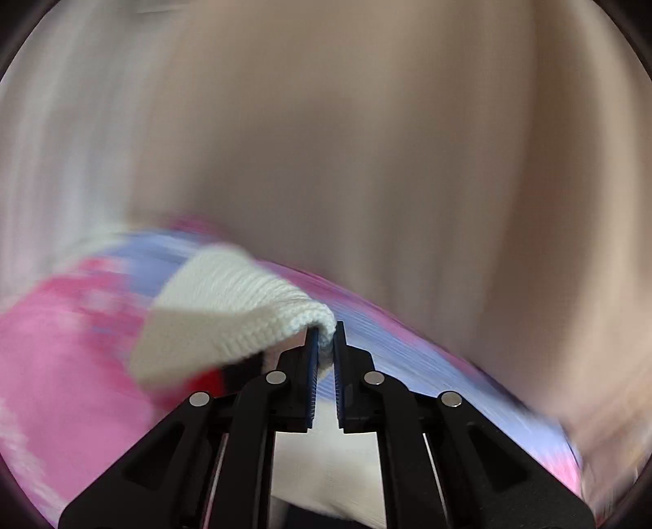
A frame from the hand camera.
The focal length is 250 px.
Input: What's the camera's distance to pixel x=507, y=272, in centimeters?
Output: Approximately 27.0cm.
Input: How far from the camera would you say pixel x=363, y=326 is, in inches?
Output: It's roughly 16.2in from the lens.
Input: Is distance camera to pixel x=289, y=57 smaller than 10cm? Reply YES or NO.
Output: NO
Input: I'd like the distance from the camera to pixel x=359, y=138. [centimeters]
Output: Approximately 26.2cm.
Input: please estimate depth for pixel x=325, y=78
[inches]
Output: Roughly 8.7in from the viewpoint.
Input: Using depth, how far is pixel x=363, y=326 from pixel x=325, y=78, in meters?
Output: roughly 0.372m
